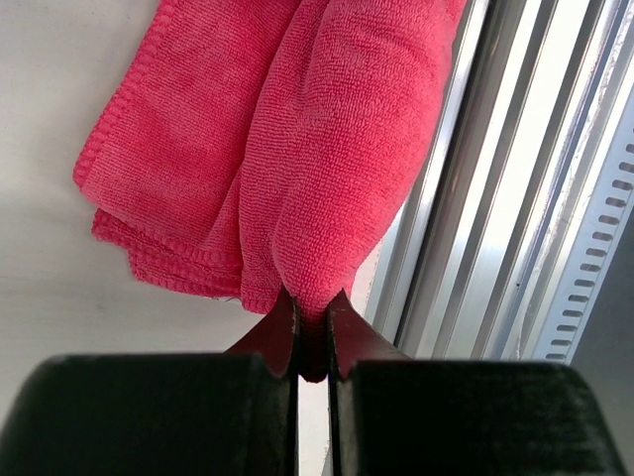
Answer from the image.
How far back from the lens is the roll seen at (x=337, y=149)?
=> 11.5 cm
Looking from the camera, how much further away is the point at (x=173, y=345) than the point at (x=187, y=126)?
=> 3.4 cm
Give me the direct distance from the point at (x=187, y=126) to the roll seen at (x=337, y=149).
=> 7.0 cm
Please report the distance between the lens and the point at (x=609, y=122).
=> 22.3 cm
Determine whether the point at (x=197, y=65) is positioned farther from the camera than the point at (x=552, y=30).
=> no
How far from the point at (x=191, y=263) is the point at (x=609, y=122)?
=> 24.4 cm
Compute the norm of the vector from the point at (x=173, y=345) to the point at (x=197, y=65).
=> 12.5 cm
